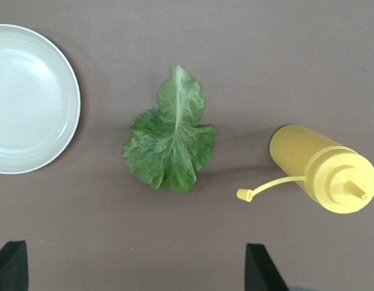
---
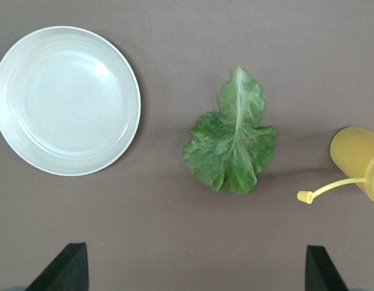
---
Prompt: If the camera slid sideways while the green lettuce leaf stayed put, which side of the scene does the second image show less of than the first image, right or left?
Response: Right.

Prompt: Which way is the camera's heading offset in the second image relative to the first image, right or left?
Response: Left.

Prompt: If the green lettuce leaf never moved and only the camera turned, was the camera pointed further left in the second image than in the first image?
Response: Yes.

